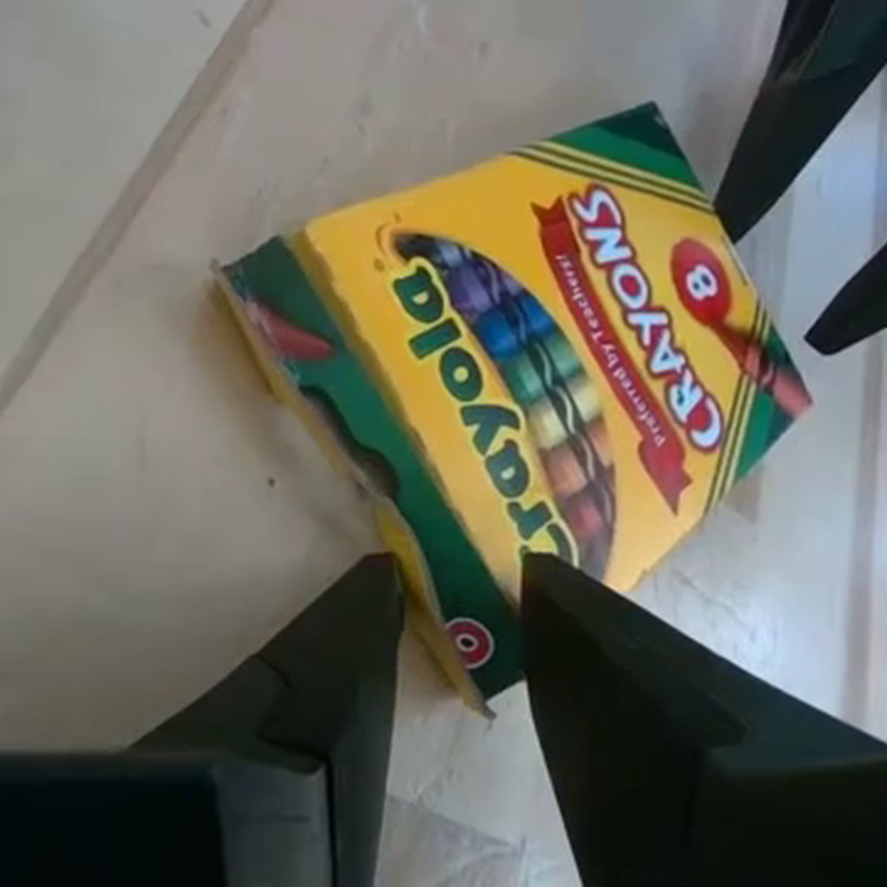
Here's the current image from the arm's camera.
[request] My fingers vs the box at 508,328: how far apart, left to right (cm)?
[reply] 0.7 cm to the right
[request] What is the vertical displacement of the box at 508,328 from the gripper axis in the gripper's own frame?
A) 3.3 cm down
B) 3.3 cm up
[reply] B) 3.3 cm up
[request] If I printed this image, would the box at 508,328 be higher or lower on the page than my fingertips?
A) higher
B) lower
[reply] A) higher
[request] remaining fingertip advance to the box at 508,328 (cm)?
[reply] 1.4 cm
